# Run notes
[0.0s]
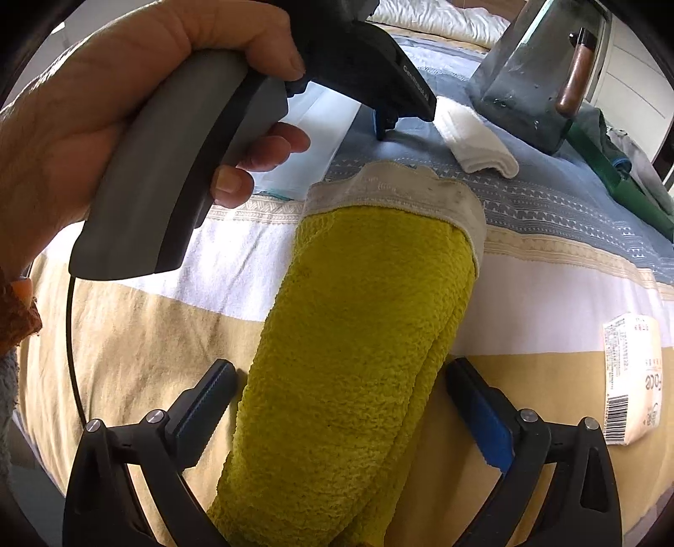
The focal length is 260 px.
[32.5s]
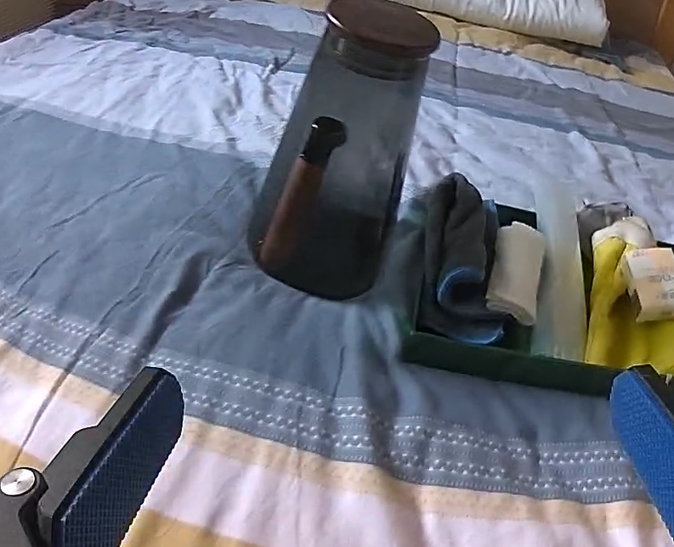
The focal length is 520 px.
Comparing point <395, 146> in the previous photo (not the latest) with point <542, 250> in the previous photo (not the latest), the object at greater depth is point <395, 146> in the previous photo (not the latest).
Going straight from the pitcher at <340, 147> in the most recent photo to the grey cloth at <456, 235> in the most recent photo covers 161 millimeters.
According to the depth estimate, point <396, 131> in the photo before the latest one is 164 millimeters from the camera.
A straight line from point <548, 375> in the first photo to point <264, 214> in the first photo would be 166 millimeters long.
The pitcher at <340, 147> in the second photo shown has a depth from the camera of 402 millimeters.
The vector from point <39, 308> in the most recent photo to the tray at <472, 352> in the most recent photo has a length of 371 millimeters.
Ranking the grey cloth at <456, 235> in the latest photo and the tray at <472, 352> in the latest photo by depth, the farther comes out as the grey cloth.
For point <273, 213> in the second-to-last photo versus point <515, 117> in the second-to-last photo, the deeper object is point <515, 117> in the second-to-last photo.
